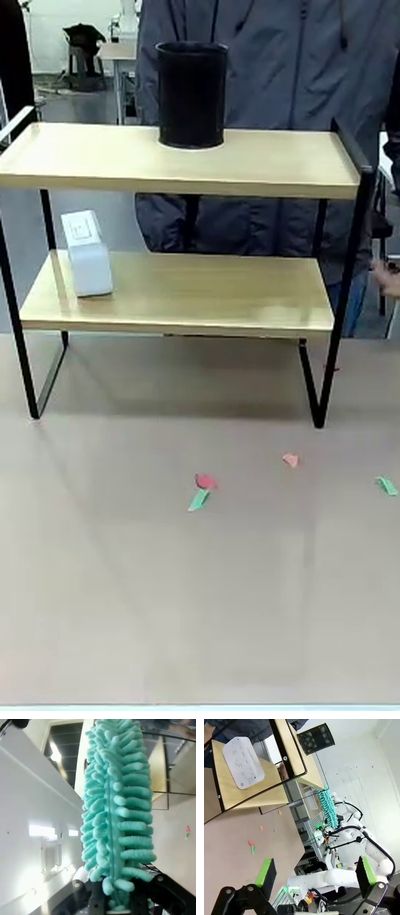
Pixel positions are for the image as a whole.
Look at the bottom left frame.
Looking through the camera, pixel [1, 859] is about 1.65 m away.
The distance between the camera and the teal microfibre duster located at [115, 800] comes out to 0.10 m.
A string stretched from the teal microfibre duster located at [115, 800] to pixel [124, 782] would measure 0.02 m.
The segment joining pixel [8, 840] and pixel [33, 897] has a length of 1.22 m.
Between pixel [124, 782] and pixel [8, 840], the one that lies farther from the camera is pixel [8, 840].
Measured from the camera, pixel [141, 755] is 0.11 m away.
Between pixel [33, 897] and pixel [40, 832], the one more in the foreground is pixel [33, 897].
